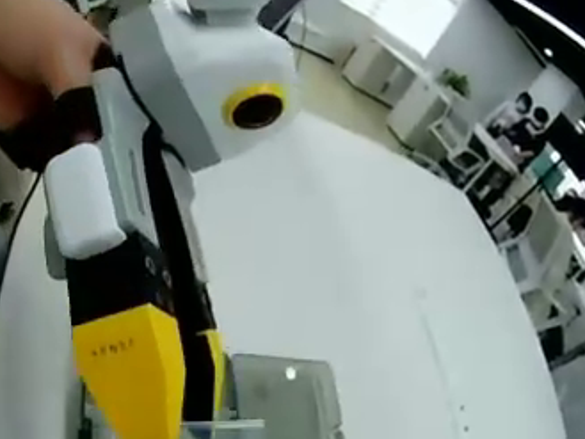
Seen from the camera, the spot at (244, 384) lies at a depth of 0.294 m.
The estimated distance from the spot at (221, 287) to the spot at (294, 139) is 0.432 m.
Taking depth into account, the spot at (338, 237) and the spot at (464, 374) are 0.311 m apart.
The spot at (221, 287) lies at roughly 0.392 m from the camera.
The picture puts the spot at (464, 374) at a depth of 0.547 m.
